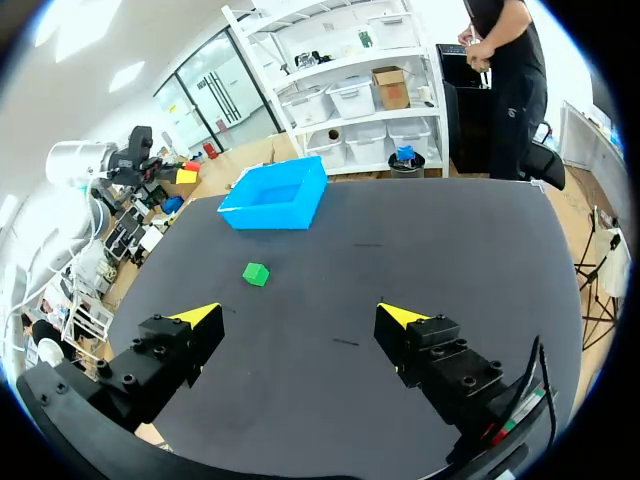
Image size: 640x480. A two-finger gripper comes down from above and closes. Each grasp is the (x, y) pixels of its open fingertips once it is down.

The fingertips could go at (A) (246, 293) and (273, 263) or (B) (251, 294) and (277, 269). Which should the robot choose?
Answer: A

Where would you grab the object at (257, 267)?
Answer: [[246, 289], [270, 264]]

